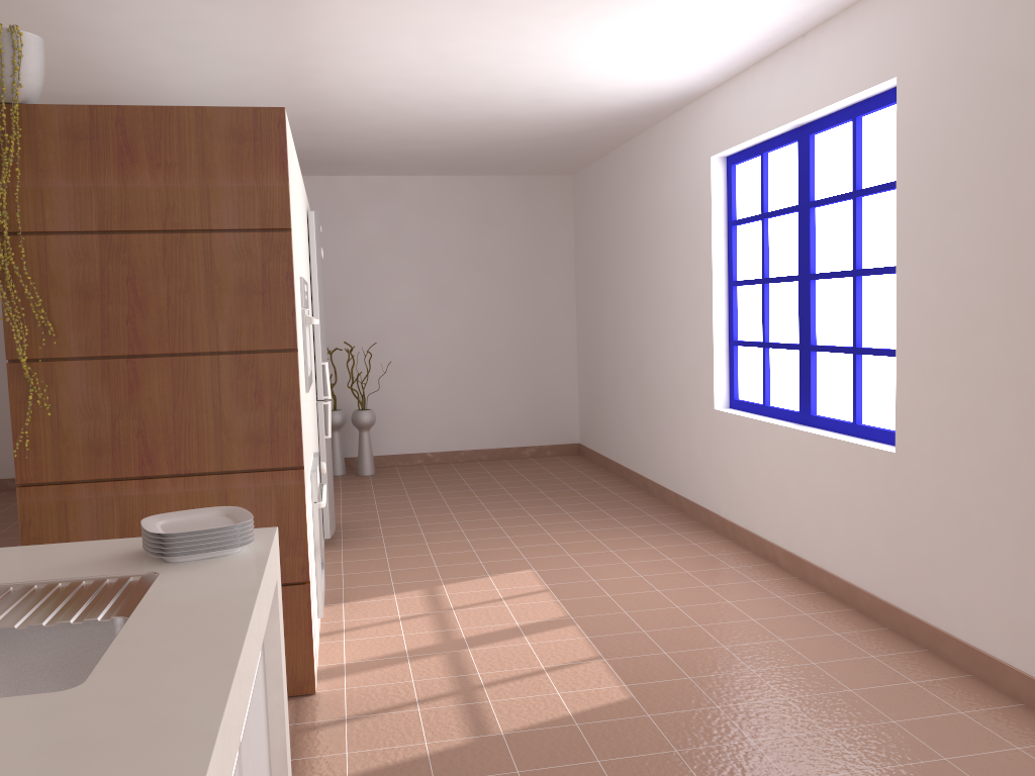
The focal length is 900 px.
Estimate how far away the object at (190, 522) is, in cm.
198.4
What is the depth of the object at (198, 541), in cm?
198.6
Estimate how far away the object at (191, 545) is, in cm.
198.7
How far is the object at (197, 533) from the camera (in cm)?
198.5
